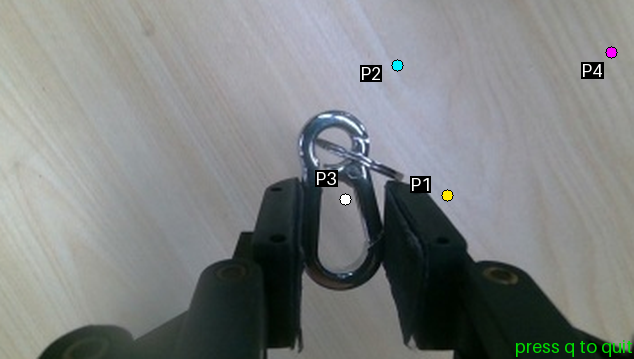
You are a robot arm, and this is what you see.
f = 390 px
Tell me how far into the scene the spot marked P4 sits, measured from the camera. Depth: 0.167 m.
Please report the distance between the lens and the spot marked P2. About 0.165 m.
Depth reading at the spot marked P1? The depth is 0.170 m.
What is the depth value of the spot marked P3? 0.169 m.
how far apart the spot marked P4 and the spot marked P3 Approximately 0.128 m.
